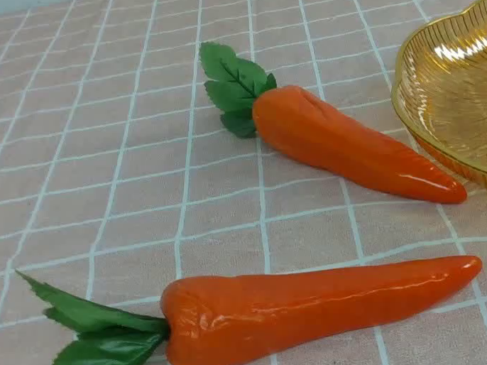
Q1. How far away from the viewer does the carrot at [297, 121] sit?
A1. Roughly 364 mm.

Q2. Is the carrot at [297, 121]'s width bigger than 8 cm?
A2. no

